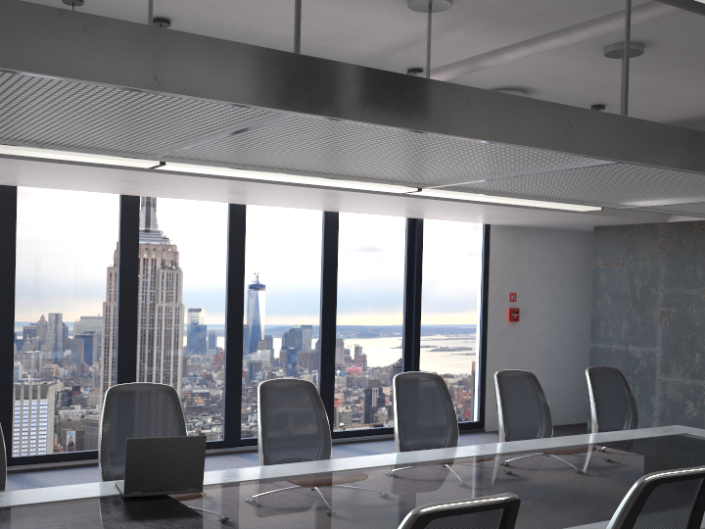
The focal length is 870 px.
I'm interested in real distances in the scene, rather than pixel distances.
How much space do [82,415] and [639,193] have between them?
5.41 metres

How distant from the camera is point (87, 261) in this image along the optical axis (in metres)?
8.04

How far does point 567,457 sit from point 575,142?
91.8 inches

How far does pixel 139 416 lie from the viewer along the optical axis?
15.3 ft

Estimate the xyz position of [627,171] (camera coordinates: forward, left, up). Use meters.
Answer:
(4.22, -1.31, 0.44)

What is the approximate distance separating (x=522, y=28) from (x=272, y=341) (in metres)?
4.72

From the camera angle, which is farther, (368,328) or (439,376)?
(368,328)

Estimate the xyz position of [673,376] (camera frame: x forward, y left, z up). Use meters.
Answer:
(9.55, -3.48, -1.22)

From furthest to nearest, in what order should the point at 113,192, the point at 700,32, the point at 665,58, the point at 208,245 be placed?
the point at 208,245
the point at 113,192
the point at 665,58
the point at 700,32

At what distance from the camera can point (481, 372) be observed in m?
10.7

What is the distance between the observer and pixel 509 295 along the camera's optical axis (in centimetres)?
1096

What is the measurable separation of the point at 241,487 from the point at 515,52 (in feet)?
9.74

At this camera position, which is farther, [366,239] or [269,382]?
[366,239]

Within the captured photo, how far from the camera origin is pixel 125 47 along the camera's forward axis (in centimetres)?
253

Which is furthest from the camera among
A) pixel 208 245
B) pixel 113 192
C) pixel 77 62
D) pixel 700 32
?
pixel 208 245

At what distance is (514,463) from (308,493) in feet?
4.72

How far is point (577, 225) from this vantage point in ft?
34.5

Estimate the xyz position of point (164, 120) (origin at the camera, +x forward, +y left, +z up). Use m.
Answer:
(3.12, 0.67, 0.52)

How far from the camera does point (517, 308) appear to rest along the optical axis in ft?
36.0

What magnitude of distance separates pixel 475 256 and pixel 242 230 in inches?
125

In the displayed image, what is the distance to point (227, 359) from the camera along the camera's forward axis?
883 cm

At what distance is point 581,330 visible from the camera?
11695 millimetres

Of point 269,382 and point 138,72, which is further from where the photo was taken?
point 269,382
